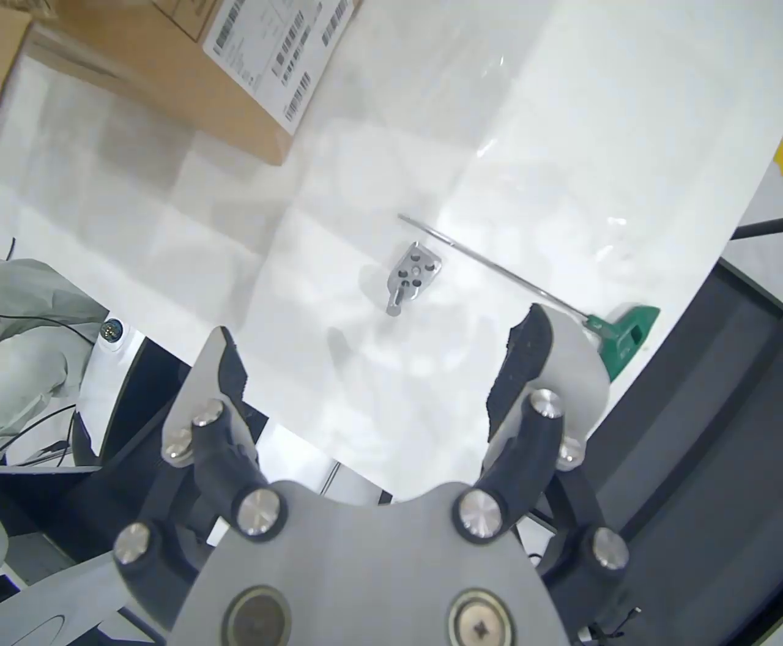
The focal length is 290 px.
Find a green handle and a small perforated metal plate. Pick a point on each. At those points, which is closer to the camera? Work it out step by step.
Green handle: at (629, 331), depth ≈ 18.3 cm
Small perforated metal plate: at (412, 276), depth ≈ 20.7 cm
Depths: 18.3 < 20.7
Answer: green handle
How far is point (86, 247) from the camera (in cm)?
27.2
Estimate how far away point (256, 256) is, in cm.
24.2
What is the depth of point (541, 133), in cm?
19.1
